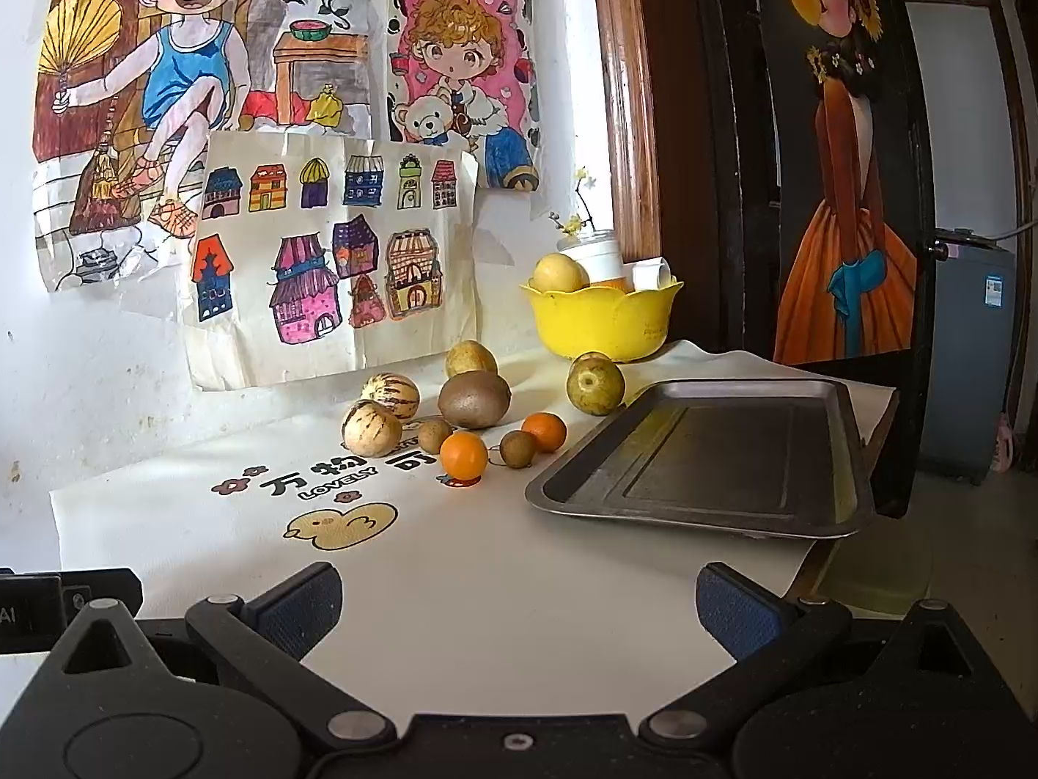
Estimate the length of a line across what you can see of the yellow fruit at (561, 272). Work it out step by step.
True span ≈ 5.9 cm
Edges: (534, 272), (584, 272)
Span in pixels = 584 − 534 = 50 px
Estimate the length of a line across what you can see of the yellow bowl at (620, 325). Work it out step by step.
True span ≈ 16.4 cm
Edges: (536, 324), (668, 322)
Span in pixels = √((668 − 536)² + (324 − 322)²) = 132 px
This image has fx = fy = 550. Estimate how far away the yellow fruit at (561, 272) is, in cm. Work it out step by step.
Depth = focal length × true span ÷ span in pixels = 550 × 5.9 ÷ 50 = 64.9 cm
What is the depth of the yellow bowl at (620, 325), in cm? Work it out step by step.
Depth = focal length × true span ÷ span in pixels = 550 × 16.4 ÷ 132 = 68.3 cm
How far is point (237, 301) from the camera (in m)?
0.469
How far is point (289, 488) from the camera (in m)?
0.372
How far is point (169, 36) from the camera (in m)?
0.331
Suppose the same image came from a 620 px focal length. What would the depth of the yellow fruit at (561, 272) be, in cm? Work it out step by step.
Depth = focal length × true span ÷ span in pixels = 620 × 5.9 ÷ 50 = 73.2 cm
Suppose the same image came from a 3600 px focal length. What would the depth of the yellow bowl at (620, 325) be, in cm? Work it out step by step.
Depth = focal length × true span ÷ span in pixels = 3600 × 16.4 ÷ 132 = 447.3 cm
